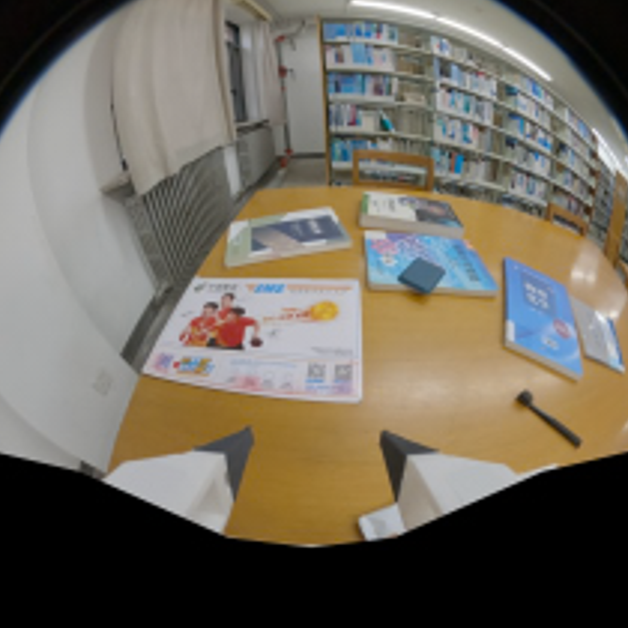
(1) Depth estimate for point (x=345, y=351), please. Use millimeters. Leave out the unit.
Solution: 348
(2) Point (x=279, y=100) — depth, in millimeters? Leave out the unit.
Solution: 3042
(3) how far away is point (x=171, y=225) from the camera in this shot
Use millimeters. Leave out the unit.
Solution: 1401
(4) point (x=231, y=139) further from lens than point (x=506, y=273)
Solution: Yes.
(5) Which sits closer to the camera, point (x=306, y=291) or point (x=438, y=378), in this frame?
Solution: point (x=438, y=378)
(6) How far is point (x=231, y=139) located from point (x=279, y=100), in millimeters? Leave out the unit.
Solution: 2225
